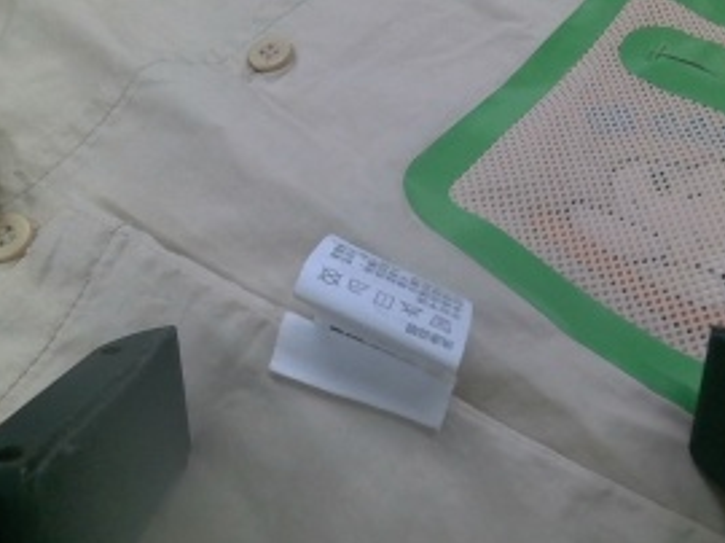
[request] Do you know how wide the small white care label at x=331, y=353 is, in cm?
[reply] Around 2.3 cm
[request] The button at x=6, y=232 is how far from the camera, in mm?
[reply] Around 113 mm
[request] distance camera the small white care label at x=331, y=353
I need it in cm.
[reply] Around 10.0 cm
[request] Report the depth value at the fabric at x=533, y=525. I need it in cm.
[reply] Around 8.7 cm
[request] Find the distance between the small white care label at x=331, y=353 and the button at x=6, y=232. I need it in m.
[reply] Around 0.070 m
